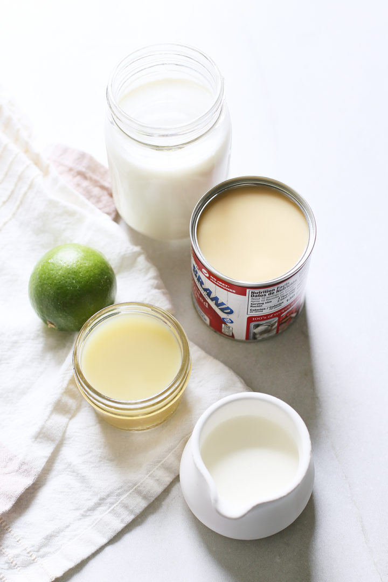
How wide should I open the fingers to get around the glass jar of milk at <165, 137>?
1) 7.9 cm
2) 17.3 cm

1)

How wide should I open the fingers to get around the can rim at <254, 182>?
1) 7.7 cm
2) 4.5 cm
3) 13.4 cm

1)

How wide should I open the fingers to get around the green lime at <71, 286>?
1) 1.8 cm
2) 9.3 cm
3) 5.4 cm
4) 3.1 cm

3)

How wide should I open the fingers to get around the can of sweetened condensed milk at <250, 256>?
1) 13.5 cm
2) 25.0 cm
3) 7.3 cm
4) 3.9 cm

3)

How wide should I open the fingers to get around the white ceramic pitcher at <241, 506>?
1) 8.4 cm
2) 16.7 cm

1)

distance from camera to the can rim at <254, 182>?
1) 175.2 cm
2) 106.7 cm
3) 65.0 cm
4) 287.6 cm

3)

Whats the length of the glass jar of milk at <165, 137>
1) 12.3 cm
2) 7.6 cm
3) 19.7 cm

1)

